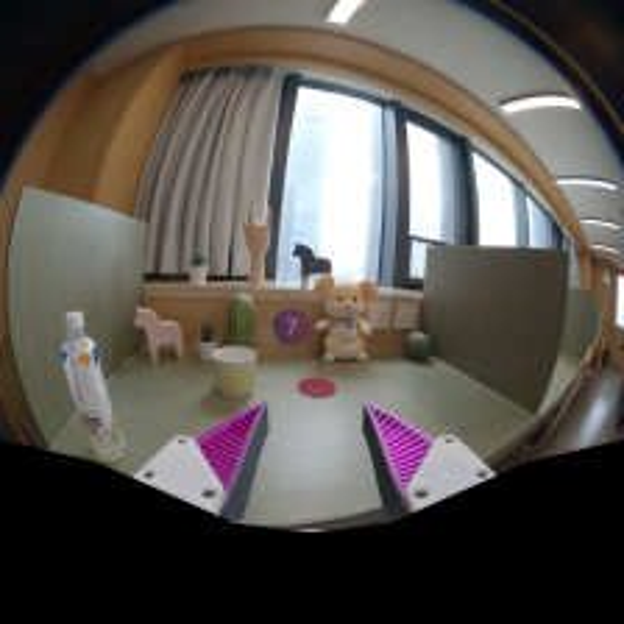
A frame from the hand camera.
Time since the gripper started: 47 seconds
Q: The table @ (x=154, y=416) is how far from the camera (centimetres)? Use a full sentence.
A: The table @ (x=154, y=416) is at a depth of 34.8 cm.
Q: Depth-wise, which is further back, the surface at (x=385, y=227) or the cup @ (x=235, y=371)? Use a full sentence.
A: From the camera's viewpoint, the farther of the surface at (x=385, y=227) and the cup @ (x=235, y=371) is the surface at (x=385, y=227).
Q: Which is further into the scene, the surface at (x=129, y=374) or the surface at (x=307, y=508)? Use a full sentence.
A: For the surface at (x=129, y=374) versus the surface at (x=307, y=508), the deeper object is the surface at (x=129, y=374).
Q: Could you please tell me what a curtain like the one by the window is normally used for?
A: Blocking light and giving privacy
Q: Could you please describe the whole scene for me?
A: A gripper with two magenta-ribbed fingers reaches over a greenish desk with partition panels on both sides. On the desk are a clear bottle, a cup, a plush mouse, a pink horse figure, cactus-like decorations and a red disc. Behind it, a window sill holds a wooden hand model, a dark horse figure and a small potted plant, in front of tall windows with a grey curtain.
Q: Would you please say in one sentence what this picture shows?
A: The picture shows a gripper's view of a desk by large windows, decorated with toys, figurines and plants.
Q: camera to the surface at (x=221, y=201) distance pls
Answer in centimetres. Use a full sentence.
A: From the lens, the surface at (x=221, y=201) is about 91.2 cm away.
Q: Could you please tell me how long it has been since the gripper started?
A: It has been 47 seconds since the gripper started.
